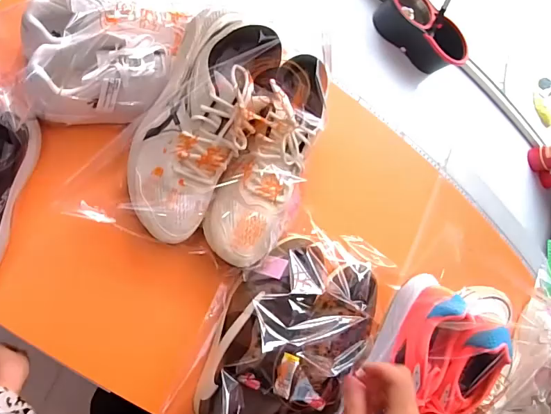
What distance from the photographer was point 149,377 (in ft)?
2.087

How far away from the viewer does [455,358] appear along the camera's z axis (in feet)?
1.709

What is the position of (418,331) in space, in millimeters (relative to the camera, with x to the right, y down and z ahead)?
(195, 152, 523)

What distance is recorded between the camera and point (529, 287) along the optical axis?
820mm

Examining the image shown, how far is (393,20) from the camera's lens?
1745mm

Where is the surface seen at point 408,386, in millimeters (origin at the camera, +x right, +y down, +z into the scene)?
(126, 150, 344)

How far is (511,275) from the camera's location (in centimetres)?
81.6

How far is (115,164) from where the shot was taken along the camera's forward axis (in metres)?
0.511

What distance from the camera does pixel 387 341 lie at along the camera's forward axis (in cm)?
55.9

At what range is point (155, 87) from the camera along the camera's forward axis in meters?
0.508

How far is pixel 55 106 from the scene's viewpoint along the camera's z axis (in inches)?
18.34

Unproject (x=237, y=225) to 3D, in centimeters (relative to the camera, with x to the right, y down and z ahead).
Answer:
(-4.6, 2.2, 51.3)
